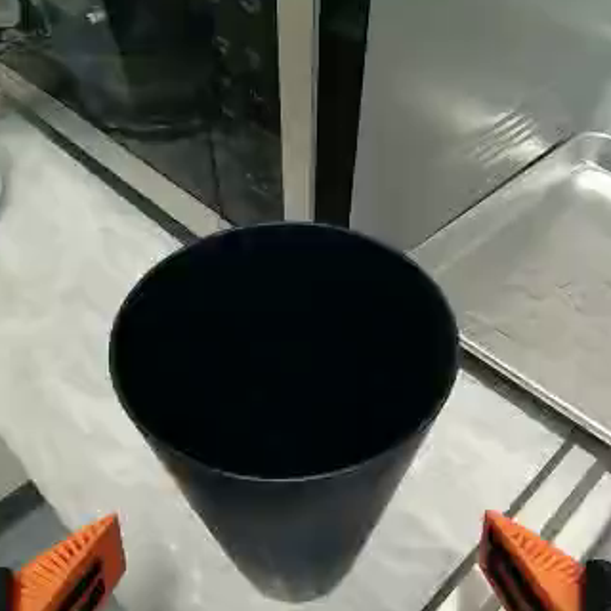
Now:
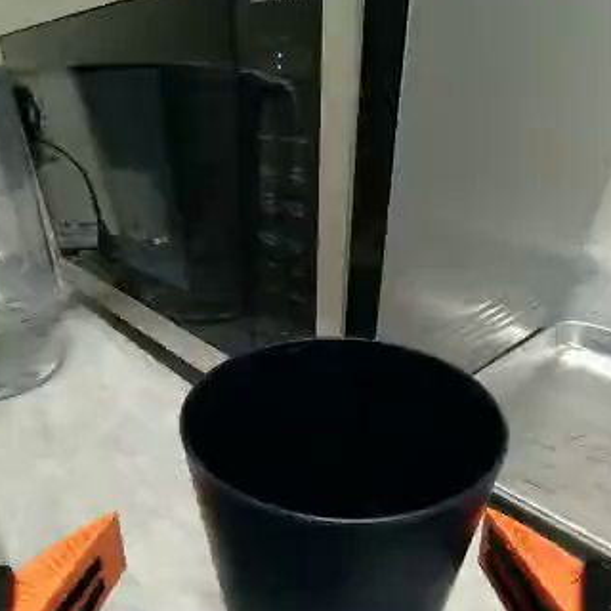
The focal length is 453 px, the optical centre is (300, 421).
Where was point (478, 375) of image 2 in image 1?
[474, 208]
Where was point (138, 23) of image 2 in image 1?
out of view
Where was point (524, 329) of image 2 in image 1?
[542, 143]
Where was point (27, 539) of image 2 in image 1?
[7, 403]
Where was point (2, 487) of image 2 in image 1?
out of view
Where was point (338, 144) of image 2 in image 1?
out of view
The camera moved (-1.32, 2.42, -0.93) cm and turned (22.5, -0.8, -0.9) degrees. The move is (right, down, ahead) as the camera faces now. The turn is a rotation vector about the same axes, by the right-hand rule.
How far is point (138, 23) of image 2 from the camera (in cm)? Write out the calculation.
Same point in image 1: out of view, so can't triangulate
Estimated depth ≈ 28.0 cm
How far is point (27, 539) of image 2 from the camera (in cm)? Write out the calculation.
Same point in image 1: (7, 403)
Lens distortion: small
With the camera's turn undone = (7, 403) rotated by (-22.5, 0.8, 0.9) degrees = (-3, 582)
Parallax in y = 582 − 539 = 43 px
Pixels from centre = 582 − 421 = 161 px
Depth = (focal length × move down − pixels from centre × move ahead) ÷ parallax = (453 × 2.42 − 161 × (-0.93)) ÷ 43 = (1096.26 − (-149.73)) ÷ 43 = 1245.99 ÷ 43 = 29.0 cm
